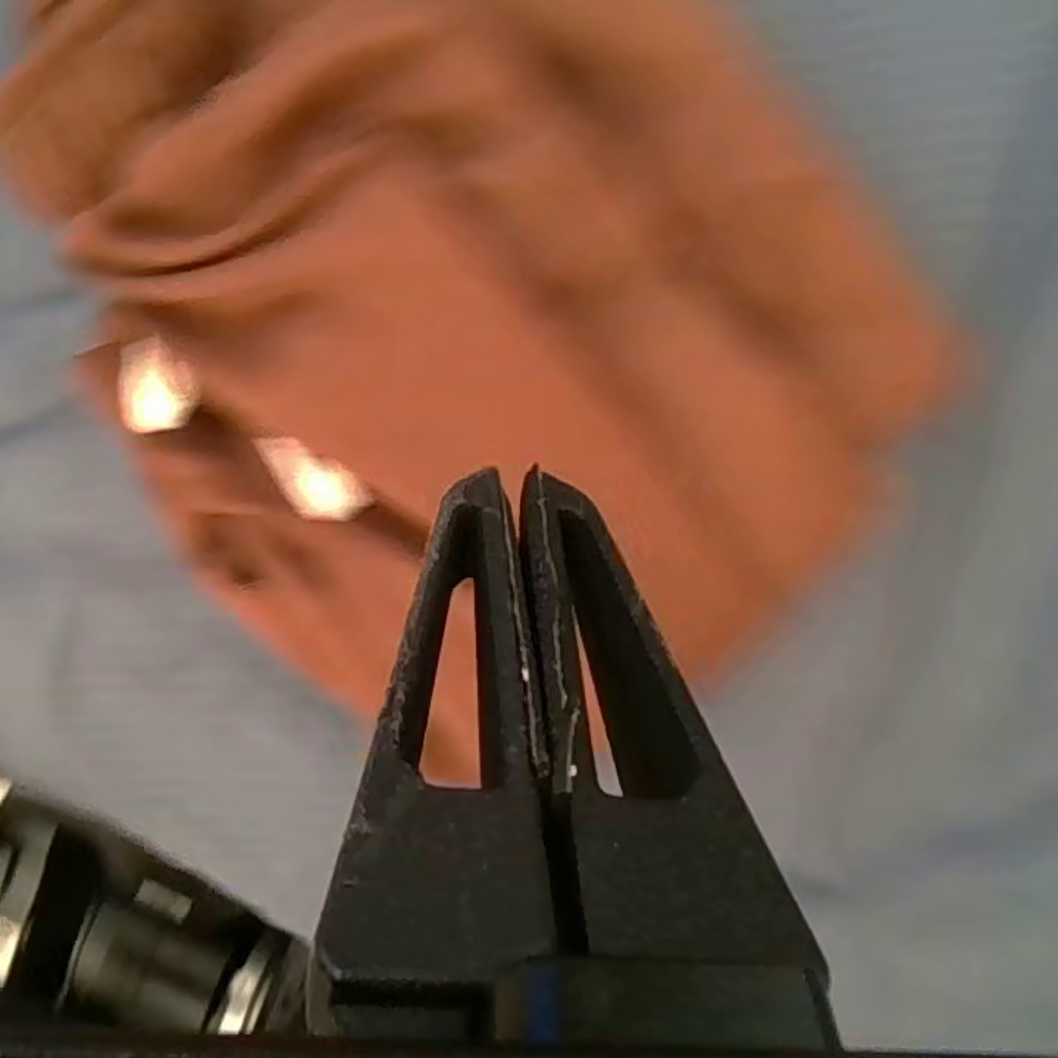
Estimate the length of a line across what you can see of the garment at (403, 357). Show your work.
Real span: about 27.9 cm
Edges: (83, 357), (954, 357)
Apparent span = 954 - 83 = 871 px
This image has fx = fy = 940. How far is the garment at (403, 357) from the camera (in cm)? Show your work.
Depth = focal length * real span / apparent span = 940 * 27.9 / 871 = 30.1 cm
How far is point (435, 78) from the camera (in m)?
0.28
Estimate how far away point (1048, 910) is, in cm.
28.3
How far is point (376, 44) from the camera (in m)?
0.28
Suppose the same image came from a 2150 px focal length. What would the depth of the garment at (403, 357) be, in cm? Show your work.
Depth = focal length * real span / apparent span = 2150 * 27.9 / 871 = 68.9 cm
